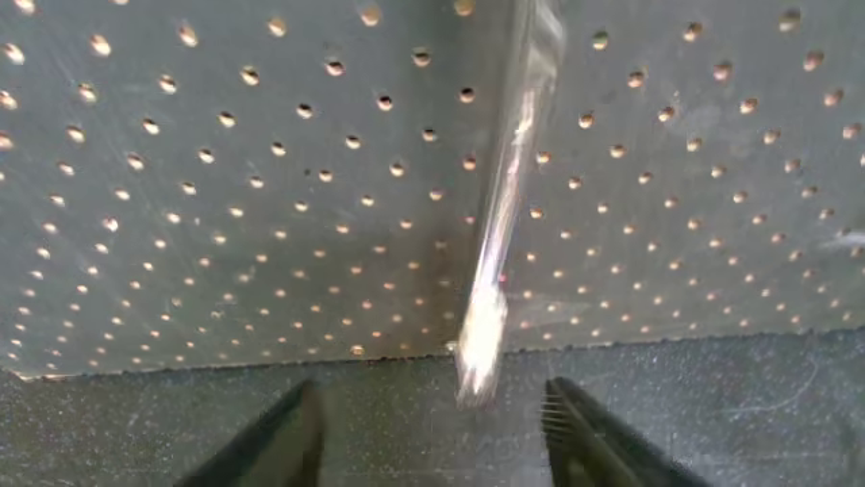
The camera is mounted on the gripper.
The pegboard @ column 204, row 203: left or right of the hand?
From the hand's current position, the pegboard @ column 204, row 203 is to the left.
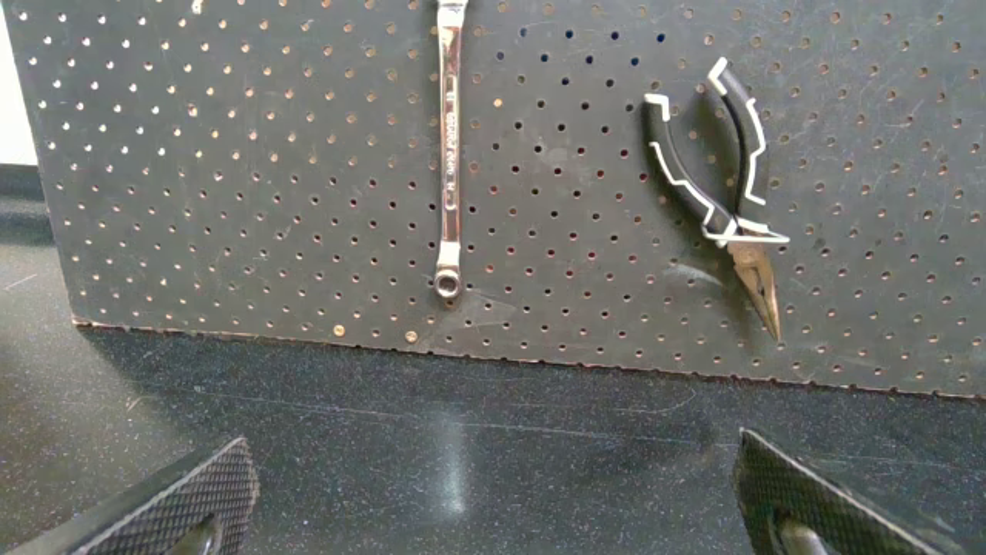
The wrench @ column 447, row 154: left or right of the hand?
From the hand's current position, the wrench @ column 447, row 154 is to the left.
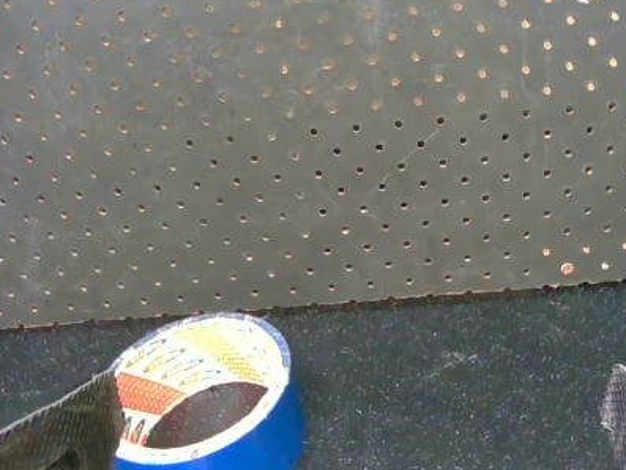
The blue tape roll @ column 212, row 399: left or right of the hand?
From the hand's current position, the blue tape roll @ column 212, row 399 is to the left.
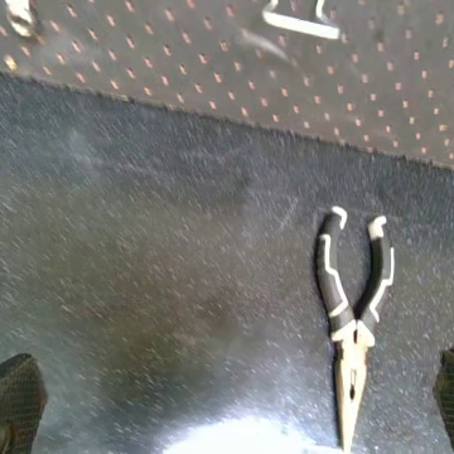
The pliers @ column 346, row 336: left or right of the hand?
From the hand's current position, the pliers @ column 346, row 336 is to the right.
